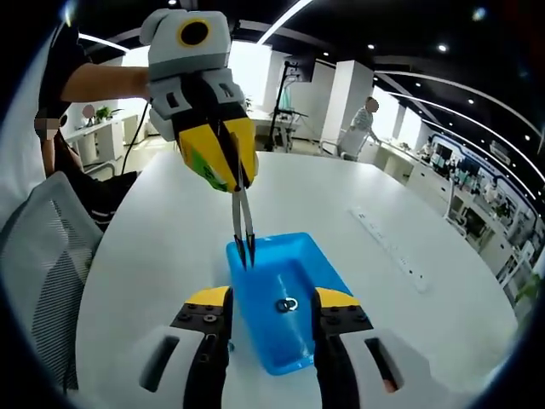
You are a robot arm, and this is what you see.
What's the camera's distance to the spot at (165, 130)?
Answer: It's roughly 10.5cm from the lens.
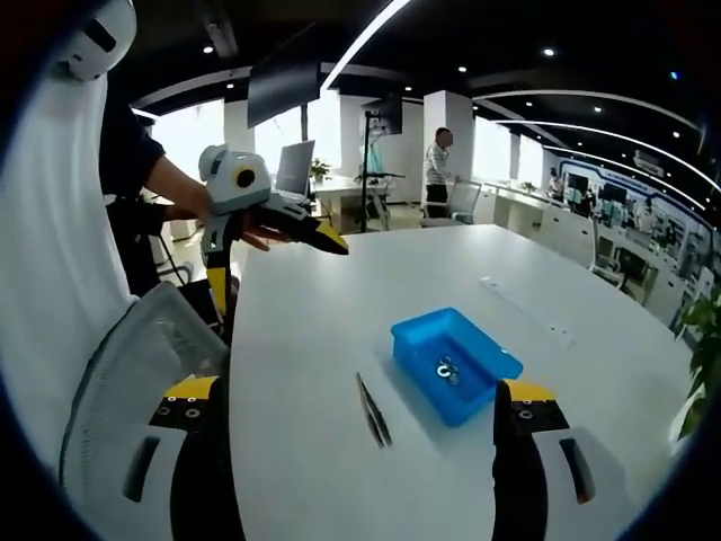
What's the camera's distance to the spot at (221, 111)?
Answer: It's roughly 306.5cm from the lens.
